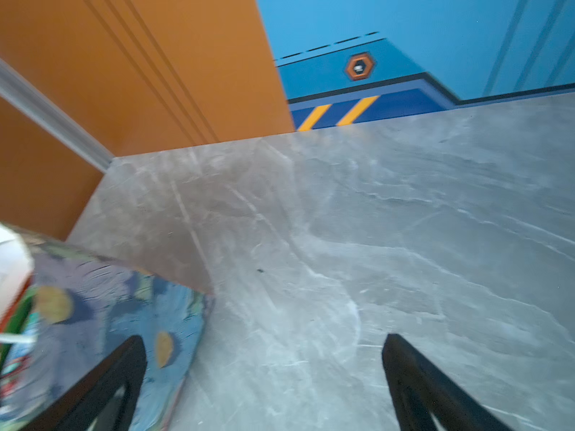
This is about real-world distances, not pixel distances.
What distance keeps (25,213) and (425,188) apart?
871 millimetres

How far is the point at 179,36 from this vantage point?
391 mm

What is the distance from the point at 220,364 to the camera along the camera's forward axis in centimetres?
35.0

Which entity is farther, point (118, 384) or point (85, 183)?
point (85, 183)

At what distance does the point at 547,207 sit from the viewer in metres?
0.340

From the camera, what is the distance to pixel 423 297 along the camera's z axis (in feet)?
1.068

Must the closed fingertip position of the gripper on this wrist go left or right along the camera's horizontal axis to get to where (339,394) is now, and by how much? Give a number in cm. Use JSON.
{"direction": "right", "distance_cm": 7.1}

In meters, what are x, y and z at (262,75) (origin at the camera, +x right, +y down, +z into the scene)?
(-0.049, -0.241, 0.436)

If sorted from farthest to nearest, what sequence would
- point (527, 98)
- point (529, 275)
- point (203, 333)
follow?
point (527, 98)
point (203, 333)
point (529, 275)

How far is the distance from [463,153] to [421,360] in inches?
16.46

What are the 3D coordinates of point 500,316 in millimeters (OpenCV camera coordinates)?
(235, 105, 299)

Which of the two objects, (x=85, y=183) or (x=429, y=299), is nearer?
(x=429, y=299)

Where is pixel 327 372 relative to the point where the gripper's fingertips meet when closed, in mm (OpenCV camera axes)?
(58, 135, 219)

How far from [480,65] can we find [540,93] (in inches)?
4.28

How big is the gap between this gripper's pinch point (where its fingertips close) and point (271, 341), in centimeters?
27.9

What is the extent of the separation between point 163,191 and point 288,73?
15.15 inches

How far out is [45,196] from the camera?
0.573 meters

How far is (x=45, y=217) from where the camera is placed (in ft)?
1.884

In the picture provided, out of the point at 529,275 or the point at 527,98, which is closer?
the point at 529,275

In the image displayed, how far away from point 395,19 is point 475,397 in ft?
1.433

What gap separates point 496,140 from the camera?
400 mm

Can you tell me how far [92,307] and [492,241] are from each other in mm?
444

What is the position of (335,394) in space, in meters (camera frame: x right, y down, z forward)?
(0.055, 0.199, 0.302)

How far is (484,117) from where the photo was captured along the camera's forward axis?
1.392ft

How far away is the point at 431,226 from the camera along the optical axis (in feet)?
1.199

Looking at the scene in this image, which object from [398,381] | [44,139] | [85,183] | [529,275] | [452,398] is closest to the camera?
[452,398]

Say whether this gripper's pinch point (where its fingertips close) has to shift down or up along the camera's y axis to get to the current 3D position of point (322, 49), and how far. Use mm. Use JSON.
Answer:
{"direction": "up", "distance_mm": 296}
